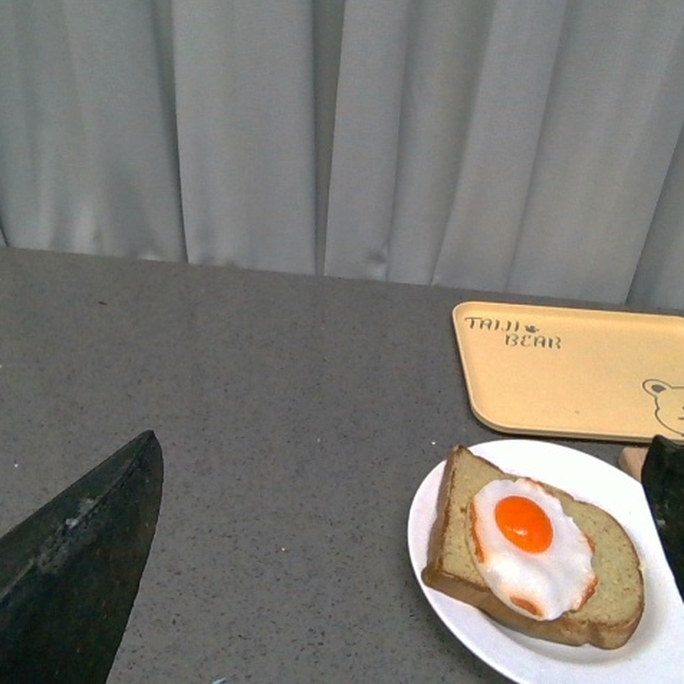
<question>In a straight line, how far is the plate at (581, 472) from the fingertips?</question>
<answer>40.4 cm.</answer>
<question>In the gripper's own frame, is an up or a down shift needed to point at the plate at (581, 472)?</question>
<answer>Down.</answer>
